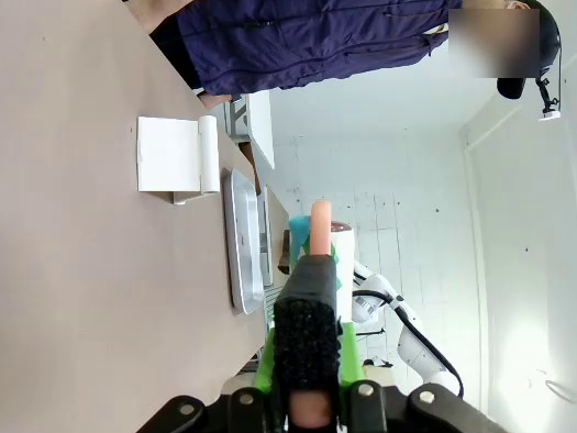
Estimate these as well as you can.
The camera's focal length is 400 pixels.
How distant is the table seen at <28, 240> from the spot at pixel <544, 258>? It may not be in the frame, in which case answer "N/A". Around 280 cm
